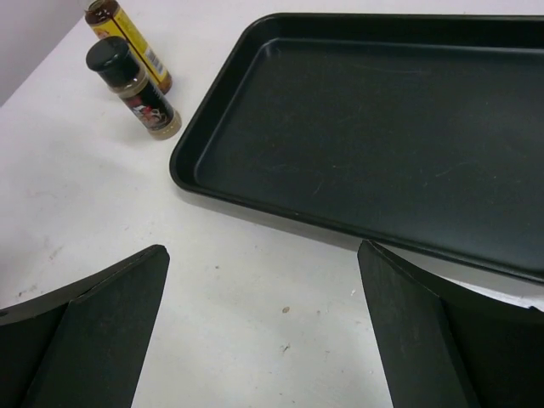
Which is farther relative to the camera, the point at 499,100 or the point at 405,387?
the point at 499,100

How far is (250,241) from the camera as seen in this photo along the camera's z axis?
0.29m

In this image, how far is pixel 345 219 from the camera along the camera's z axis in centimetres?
27.5

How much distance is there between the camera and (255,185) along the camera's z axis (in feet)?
1.03

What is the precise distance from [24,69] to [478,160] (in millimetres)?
691

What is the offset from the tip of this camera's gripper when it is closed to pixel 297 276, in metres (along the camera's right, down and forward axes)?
(0.024, 0.036, 0.116)

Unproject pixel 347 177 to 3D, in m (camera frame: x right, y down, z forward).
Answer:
(0.064, -0.026, 0.292)

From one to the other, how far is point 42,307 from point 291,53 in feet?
1.22

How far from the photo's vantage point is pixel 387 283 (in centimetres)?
11.2

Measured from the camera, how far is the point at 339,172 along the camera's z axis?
296 mm

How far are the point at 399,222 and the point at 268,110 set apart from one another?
0.589 feet

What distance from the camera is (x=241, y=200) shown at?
286 millimetres

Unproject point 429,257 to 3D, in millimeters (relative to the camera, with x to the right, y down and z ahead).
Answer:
(114, 37, 244)

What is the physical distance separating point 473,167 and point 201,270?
24.1cm

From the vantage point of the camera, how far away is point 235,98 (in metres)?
0.37

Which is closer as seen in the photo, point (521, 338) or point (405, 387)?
point (521, 338)

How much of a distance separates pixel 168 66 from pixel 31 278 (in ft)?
0.96

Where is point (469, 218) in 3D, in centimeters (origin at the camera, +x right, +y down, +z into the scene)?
(14.7, 0.9, 24.9)

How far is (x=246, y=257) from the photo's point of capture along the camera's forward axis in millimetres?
283

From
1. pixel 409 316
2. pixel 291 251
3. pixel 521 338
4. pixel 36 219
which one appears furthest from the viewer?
pixel 36 219

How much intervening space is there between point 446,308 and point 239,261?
0.22 m

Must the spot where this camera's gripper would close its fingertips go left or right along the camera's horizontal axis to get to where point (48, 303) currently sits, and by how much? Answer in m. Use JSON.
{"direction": "left", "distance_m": 0.051}

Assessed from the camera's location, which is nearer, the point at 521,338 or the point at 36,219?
the point at 521,338

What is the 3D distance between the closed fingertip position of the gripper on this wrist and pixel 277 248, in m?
0.13

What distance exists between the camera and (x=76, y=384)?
8.1 cm

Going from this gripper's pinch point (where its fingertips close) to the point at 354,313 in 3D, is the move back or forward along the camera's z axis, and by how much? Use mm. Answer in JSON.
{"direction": "forward", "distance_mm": 92}

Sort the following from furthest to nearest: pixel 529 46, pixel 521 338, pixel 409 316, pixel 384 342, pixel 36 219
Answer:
1. pixel 36 219
2. pixel 529 46
3. pixel 384 342
4. pixel 409 316
5. pixel 521 338
